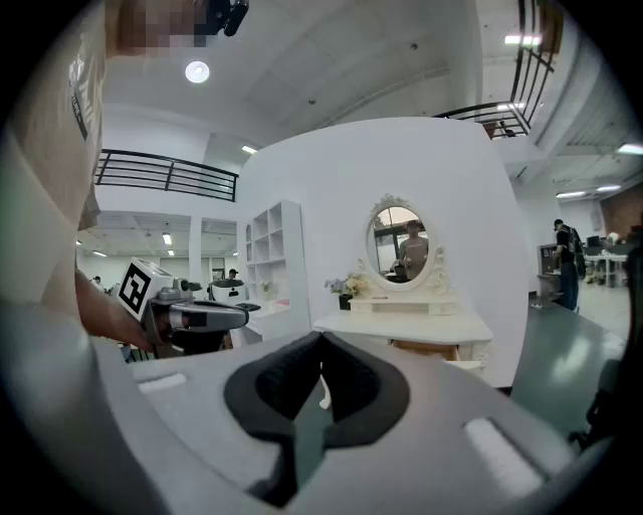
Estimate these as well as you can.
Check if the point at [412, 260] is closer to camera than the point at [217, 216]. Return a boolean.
True
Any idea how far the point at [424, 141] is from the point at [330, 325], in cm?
It comes to 155.7cm.
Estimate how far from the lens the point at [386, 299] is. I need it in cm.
Approximately 105.7cm.
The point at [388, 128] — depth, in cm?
Maybe 108.7cm.
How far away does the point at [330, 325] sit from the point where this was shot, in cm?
Maybe 93.0cm.
